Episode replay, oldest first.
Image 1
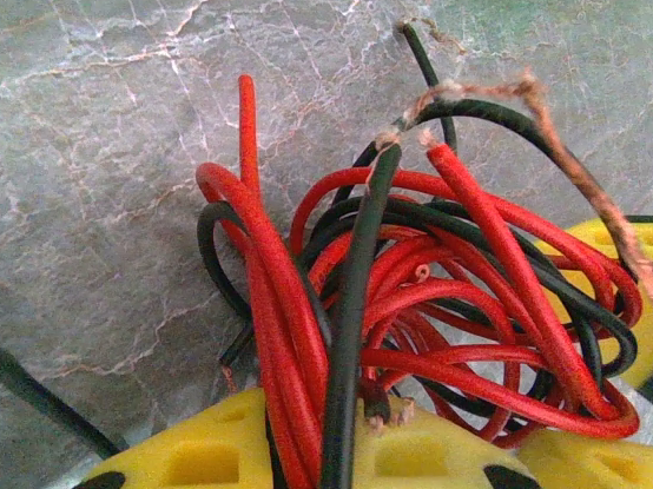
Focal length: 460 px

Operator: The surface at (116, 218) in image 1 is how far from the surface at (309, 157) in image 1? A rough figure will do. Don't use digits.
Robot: five centimetres
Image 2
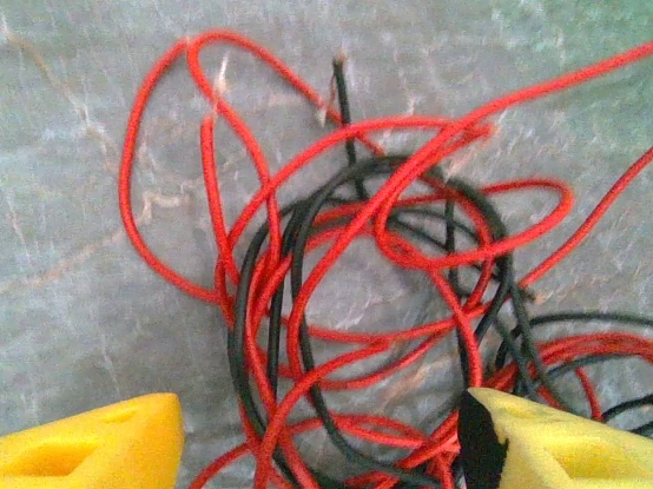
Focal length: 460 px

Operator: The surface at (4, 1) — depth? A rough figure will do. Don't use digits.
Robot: fourteen centimetres
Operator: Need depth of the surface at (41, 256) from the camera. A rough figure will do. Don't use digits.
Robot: thirteen centimetres
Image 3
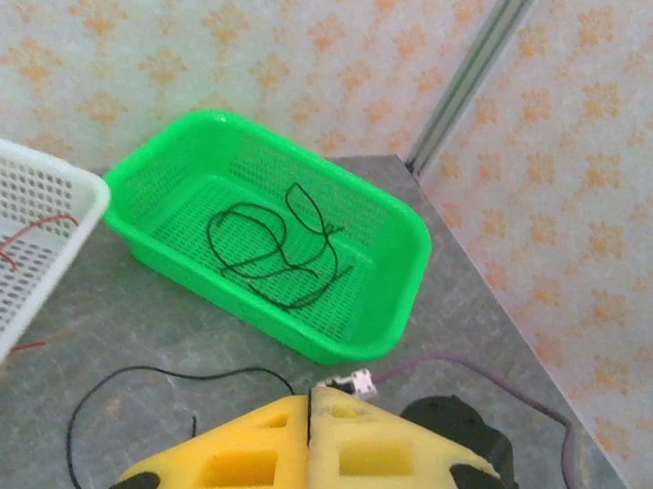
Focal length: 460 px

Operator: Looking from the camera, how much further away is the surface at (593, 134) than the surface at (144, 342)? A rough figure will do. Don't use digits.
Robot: thirteen centimetres
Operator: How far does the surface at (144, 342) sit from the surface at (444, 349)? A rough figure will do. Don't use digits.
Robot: thirty-nine centimetres
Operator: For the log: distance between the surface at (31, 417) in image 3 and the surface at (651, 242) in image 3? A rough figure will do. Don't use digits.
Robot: seventy-three centimetres
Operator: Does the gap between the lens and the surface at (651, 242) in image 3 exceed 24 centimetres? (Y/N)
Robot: Y
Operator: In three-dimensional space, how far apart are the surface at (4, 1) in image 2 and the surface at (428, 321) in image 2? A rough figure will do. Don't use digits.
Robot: seventeen centimetres
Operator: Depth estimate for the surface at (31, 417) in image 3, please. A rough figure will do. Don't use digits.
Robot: forty-three centimetres
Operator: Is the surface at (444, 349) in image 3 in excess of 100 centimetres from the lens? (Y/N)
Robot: N
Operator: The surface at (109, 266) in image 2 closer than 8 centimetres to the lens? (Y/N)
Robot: N
